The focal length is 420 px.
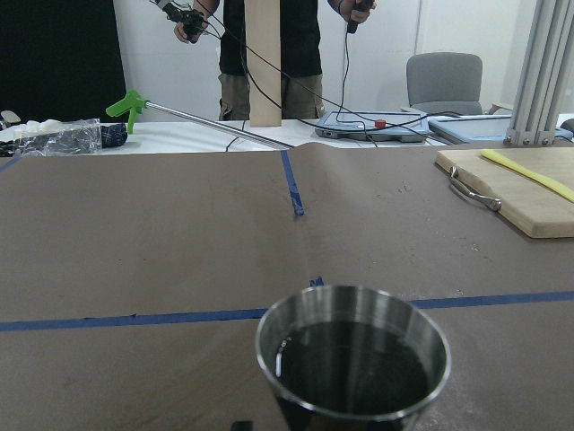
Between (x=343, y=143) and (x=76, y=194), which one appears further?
(x=343, y=143)

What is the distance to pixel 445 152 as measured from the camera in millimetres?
586

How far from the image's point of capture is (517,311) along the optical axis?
0.980 feet

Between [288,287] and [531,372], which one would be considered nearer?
[531,372]

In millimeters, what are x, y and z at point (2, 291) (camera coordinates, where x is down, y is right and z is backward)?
(57, -223, -325)

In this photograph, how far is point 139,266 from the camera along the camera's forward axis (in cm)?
35.6

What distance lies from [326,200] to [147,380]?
28.9 cm

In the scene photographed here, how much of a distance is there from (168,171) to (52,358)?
0.348m

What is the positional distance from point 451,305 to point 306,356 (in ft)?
0.581

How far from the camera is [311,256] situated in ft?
1.208

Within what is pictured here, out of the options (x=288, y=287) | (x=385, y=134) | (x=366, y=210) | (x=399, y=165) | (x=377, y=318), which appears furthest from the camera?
(x=385, y=134)

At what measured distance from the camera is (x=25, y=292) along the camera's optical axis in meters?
0.323

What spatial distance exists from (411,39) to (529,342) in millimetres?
2513

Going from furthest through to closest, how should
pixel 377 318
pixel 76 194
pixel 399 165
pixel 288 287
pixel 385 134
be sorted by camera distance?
pixel 385 134, pixel 399 165, pixel 76 194, pixel 288 287, pixel 377 318

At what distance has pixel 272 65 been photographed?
117.6 centimetres

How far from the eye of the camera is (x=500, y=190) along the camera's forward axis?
0.458 meters

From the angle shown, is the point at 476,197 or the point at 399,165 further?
the point at 399,165

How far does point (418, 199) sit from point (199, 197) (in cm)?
25.4

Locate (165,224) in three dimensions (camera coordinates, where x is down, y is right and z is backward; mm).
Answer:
(7, -125, -426)

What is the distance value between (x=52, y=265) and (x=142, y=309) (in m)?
0.113

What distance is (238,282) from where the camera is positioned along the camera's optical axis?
33.3 centimetres

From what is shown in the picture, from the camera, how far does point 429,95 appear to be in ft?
7.245

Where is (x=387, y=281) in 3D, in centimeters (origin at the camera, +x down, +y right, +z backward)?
(5.1, 8.0, -33.3)
